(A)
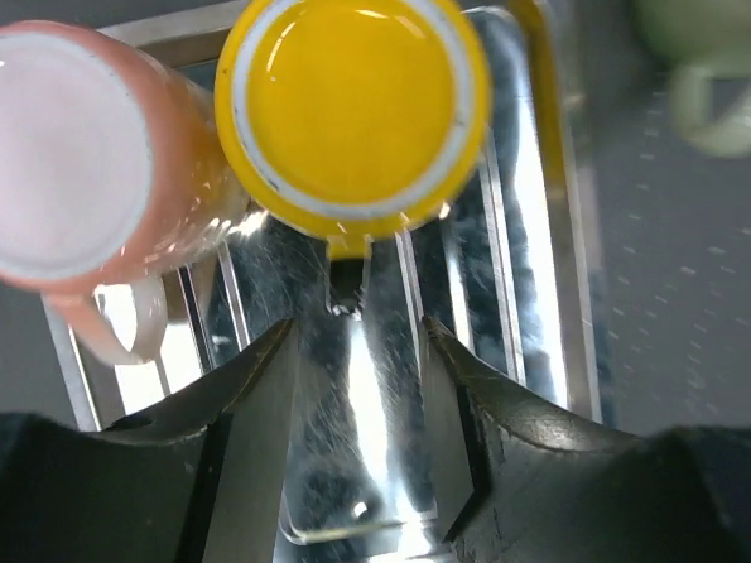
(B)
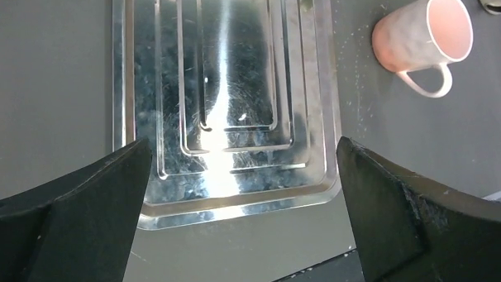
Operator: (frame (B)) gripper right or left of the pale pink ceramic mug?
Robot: left
